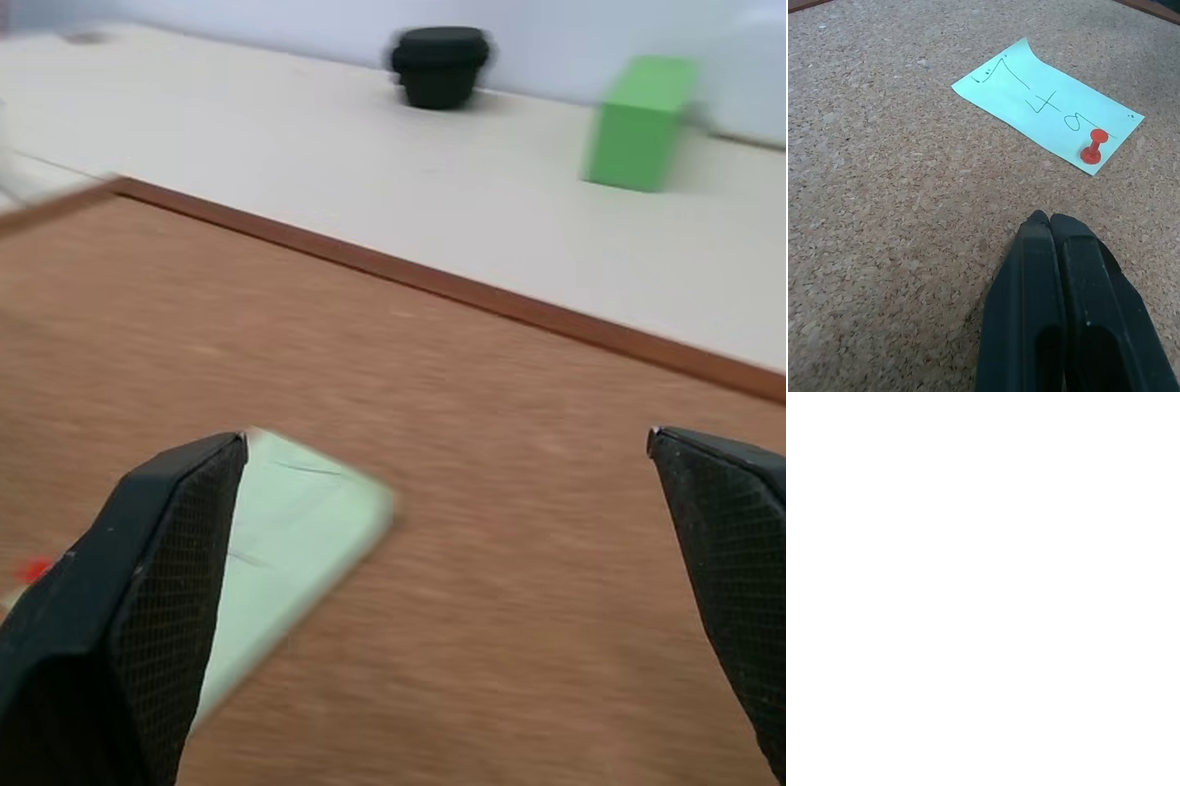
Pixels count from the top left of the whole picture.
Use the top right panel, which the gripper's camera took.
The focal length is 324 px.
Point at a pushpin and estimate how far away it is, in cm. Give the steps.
Pixel: (1093, 148)
Edges: (1087, 162), (1103, 129)
Span in the image = √((1103 - 1087)² + (162 - 129)²) = 37 px
Actual span ≈ 1.4 cm
Depth = focal length × actual span / span in the image = 324 × 1.4 / 37 = 12.3 cm
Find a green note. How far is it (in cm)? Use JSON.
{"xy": [1044, 103], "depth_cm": 14.8}
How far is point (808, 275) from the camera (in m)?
0.09
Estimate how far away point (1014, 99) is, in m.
0.15
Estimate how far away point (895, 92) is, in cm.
13.8
